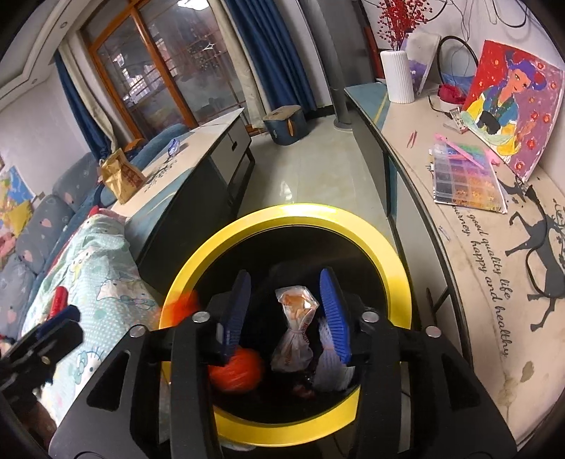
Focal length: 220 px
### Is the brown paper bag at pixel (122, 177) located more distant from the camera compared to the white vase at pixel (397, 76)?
yep

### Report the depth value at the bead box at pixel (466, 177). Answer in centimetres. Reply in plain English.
The bead box at pixel (466, 177) is at a depth of 26.5 centimetres.

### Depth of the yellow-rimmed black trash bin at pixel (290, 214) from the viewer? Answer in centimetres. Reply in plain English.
The estimated depth of the yellow-rimmed black trash bin at pixel (290, 214) from the camera is 27.1 centimetres.

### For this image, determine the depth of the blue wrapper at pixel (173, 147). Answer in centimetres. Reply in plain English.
Along the camera's viewing axis, the blue wrapper at pixel (173, 147) is 106.3 centimetres out.

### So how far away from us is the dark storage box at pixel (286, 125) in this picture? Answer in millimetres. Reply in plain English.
From the lens, the dark storage box at pixel (286, 125) is about 1512 millimetres away.

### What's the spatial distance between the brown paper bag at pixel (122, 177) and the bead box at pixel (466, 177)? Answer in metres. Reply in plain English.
The 3D distance between the brown paper bag at pixel (122, 177) and the bead box at pixel (466, 177) comes to 1.274 metres.

